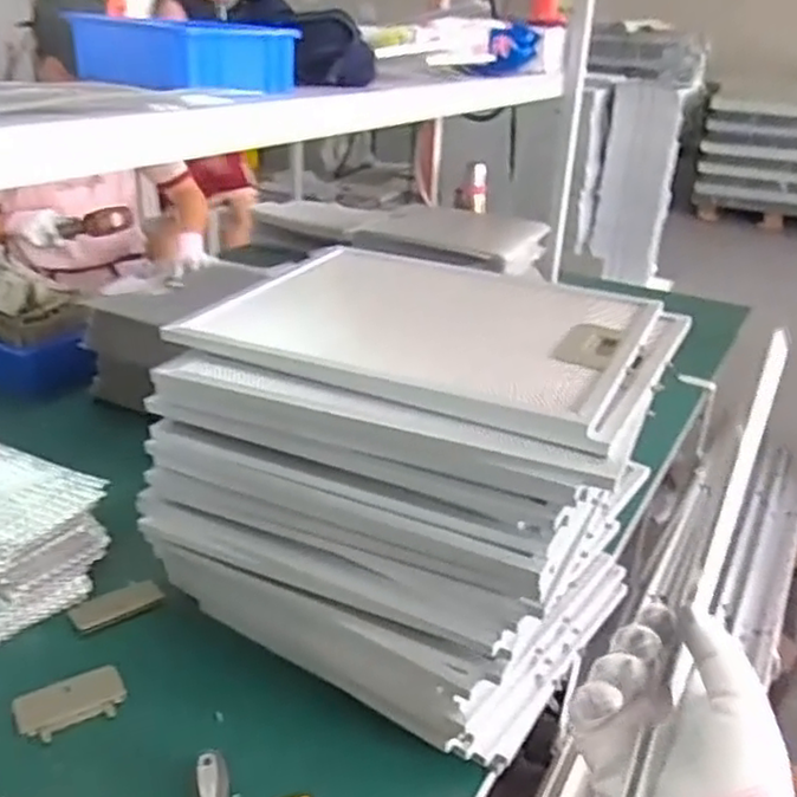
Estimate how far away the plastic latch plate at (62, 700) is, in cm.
69.6
